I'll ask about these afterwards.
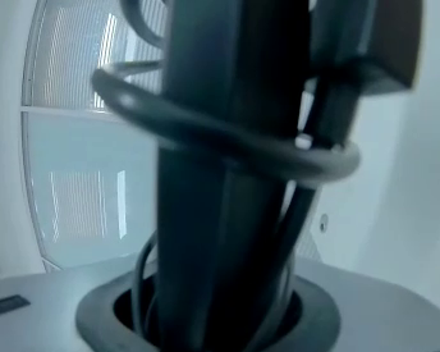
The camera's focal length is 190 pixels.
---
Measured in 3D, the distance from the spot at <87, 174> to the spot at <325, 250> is 98.6 centimeters.
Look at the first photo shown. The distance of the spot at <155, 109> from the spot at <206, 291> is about 7.1 centimeters.
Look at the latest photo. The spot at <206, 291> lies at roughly 7.4 centimeters from the camera.
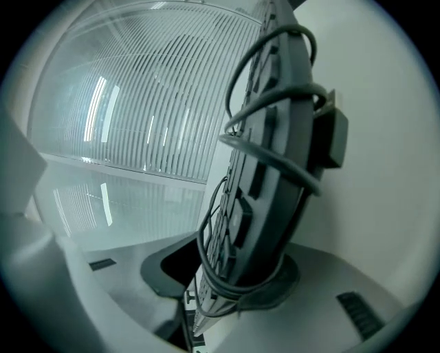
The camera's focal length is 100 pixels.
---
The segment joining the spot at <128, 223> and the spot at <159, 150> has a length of 40.1 centimeters.
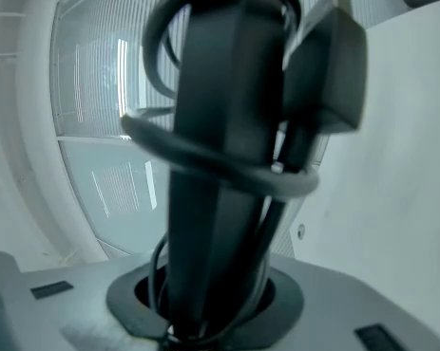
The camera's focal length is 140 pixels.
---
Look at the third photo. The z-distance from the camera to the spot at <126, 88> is 48.6 centimeters.
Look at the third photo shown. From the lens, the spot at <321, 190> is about 43.0 centimeters away.
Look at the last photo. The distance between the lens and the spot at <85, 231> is 116.0 centimeters.
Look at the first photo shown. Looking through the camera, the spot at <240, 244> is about 7.0 centimeters away.
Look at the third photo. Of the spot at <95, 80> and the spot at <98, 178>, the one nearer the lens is the spot at <95, 80>.
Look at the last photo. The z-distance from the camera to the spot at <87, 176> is 79.1 centimeters.
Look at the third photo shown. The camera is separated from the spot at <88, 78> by 48.4 centimeters.
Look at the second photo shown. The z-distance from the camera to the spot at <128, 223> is 38.7 centimeters.
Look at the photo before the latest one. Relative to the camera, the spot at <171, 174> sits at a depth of 38.9 centimeters.
